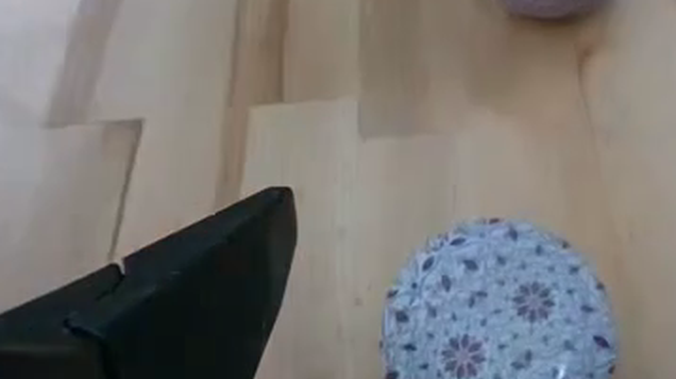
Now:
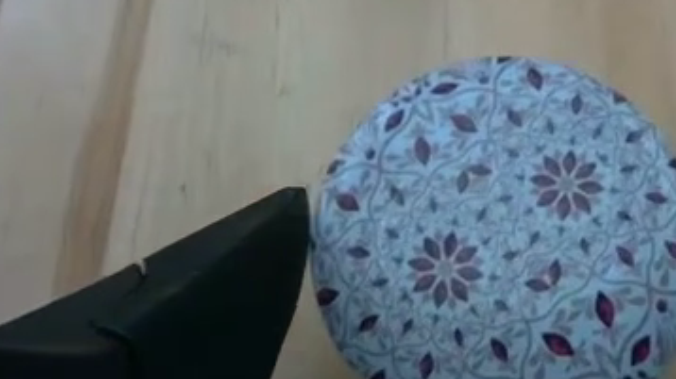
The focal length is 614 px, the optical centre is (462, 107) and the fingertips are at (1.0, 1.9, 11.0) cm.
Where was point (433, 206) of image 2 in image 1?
[454, 317]
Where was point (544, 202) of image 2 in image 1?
[520, 313]
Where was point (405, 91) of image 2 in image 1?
[433, 243]
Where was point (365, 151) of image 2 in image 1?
[411, 284]
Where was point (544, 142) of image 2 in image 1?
[519, 275]
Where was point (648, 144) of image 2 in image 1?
[583, 275]
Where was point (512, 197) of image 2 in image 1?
[501, 310]
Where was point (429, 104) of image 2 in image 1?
[449, 253]
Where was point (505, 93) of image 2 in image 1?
[495, 244]
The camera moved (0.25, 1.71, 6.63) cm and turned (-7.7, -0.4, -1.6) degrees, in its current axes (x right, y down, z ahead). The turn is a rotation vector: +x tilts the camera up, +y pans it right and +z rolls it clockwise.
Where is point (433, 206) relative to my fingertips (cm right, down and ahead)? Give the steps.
Match in image 1: (454, 317)
Lens distortion: small, but the shift is too small to rely on once the turn is undone
Depth by eye ≈ 9.0 cm
Right of the camera = (x - centre x) × depth / focal length = (433 - 462) × 9.0 / 614 = -0.4 cm
Down from the camera = (y - centre y) × depth / focal length = (206 - 107) × 9.0 / 614 = 1.5 cm
From the fingertips = (right, down, depth) - fingertips = (-0.4, 1.5, 9.0) - (1.0, 1.9, 11.0) = (-1.4, -0.4, -2.0) cm
Would the fingertips close on that exact spot? maybe
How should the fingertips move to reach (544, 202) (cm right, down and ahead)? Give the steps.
Match in image 1: (520, 313)
Lens distortion: small
Corrected for the turn = (520, 313) rotated by (7.7, 0.4, 1.6) degrees = (518, 226)
Shift in x = 518 - 544 = -26 px
Pixels from centre = 518 - 462 = 56 px
Depth = (focal length × move right - pixels from centre × move ahead) / shift = (614 × 0.25 - 56 × 6.63) / (-26) = (153.5 - 371.28) / (-26) = -217.78 / (-26) = 8.4 cm
Right of the camera = (x - centre x) × depth / focal length = (544 - 462) × 8.4 / 614 = 1.1 cm
Down from the camera = (y - centre y) × depth / focal length = (202 - 107) × 8.4 / 614 = 1.3 cm
From the fingertips = (right, down, depth) - fingertips = (1.1, 1.3, 8.4) - (1.0, 1.9, 11.0) = (0.1, -0.6, -2.6) cm
Would the fingertips close on that exact spot? maybe
